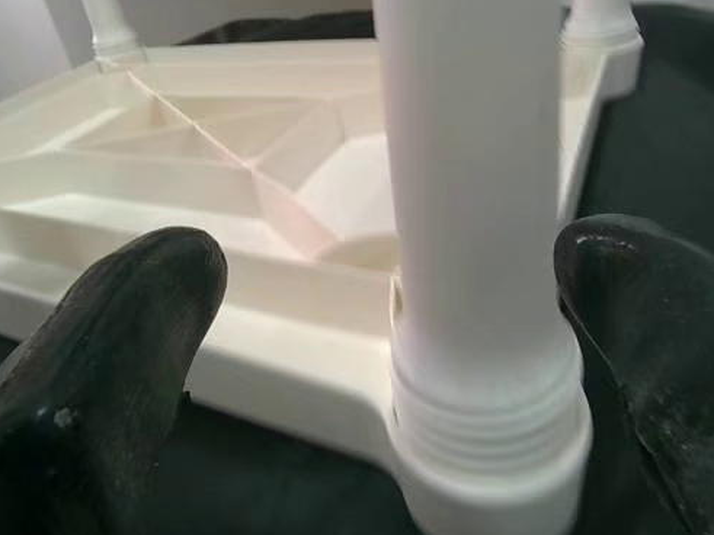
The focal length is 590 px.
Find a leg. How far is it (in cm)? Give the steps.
Position in the image: (468, 137)
Edges: (393, 198), (555, 189)
Size in the image = √((555 − 393)² + (198 − 189)²) = 162 px
True size ≈ 3.4 cm
Depth = focal length × true size ÷ size in the image = 590 × 3.4 ÷ 162 = 12.4 cm
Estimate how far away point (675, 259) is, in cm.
7.5
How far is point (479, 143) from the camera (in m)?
0.115
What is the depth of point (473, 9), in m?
0.106
